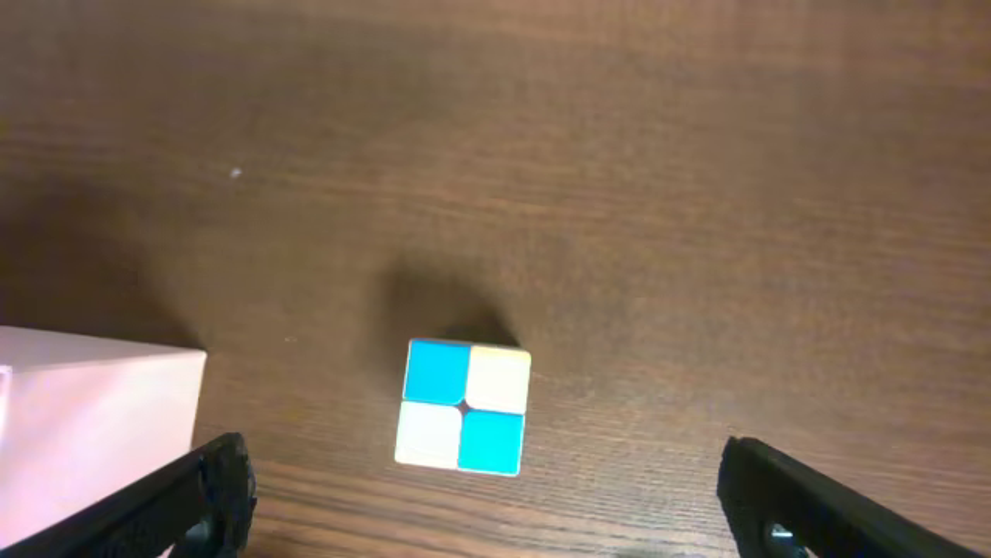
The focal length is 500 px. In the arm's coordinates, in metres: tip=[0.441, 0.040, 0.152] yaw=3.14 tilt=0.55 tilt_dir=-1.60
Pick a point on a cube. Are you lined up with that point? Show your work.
Cube: pixel (466, 386)
Going straight down, the gripper lands at: (487, 397)
Error right in the image ≈ -0.008 m
Error up in the image ≈ 0.004 m
Image right, in the arm's axes = (cos(yaw), sin(yaw)) = (cos(3.14), sin(3.14)) = (-1.000, 0.002)
Image up, in the arm's axes = (-sin(yaw), cos(yaw)) = (-0.002, -1.000)
Move = error right × image right + error up × image up = -0.008 × (-1.000, 0.002) + 0.004 × (-0.002, -1.000) = (0.008, -0.004) m
Target = tip + move = (0.441, 0.040) + (0.008, -0.004) = (0.449, 0.036) m
Distance to move = √(0.008² + (-0.004)²) = 0.009 m
Lined up (within 0.02 m)? 0.009 < 0.02, so yes
